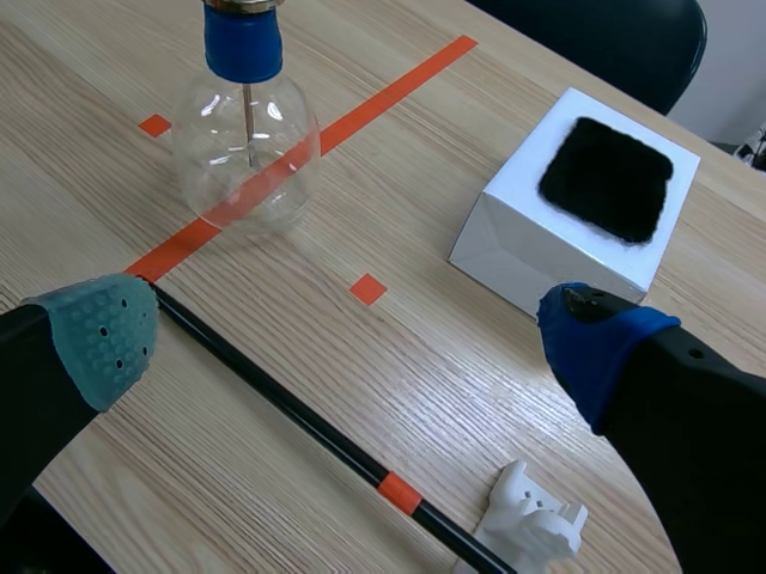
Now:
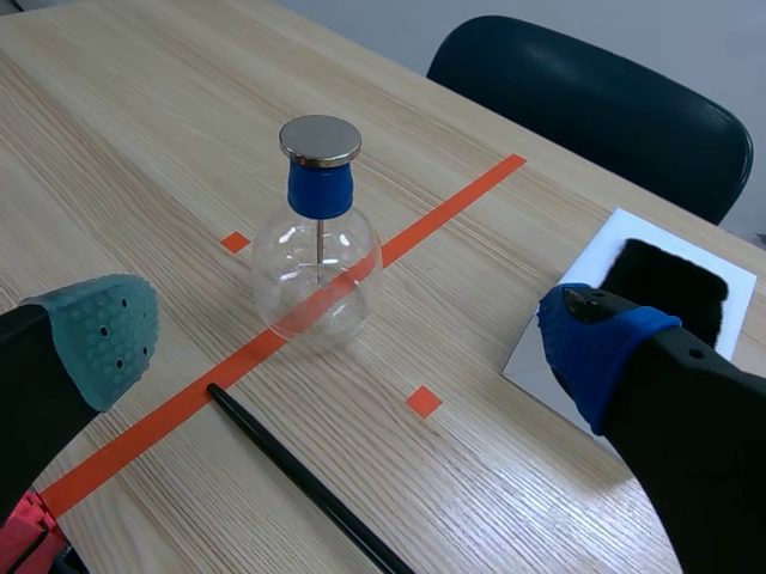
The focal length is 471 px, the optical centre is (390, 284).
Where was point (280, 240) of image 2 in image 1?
[203, 114]
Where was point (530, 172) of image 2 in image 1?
[480, 55]
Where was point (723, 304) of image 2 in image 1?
[668, 183]
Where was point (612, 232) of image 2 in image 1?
[562, 111]
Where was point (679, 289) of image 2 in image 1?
[625, 169]
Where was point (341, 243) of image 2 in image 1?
[272, 116]
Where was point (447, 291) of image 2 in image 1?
[391, 178]
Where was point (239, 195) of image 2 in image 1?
[157, 73]
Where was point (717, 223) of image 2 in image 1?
[666, 113]
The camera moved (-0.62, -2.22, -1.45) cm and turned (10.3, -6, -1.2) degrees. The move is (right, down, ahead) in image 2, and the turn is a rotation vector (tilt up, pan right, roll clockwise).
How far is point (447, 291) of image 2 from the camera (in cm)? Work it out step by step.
Same point in image 1: (391, 178)
Lens distortion: small
Without the rotation = (391, 178) rotated by (-10.3, 6, 1.2) degrees = (441, 265)
Disparity in y = 265 - 291 = -26 px
Pixels from centre = 265 - 284 = -19 px
Depth = (focal length * move down - pixels from centre * move ahead) / disparity = (471 * (-2.22) - (-19) * (-1.45)) / (-26) = (-1045.62 - 27.55) / (-26) = -1073.17 / (-26) = 41.3 cm
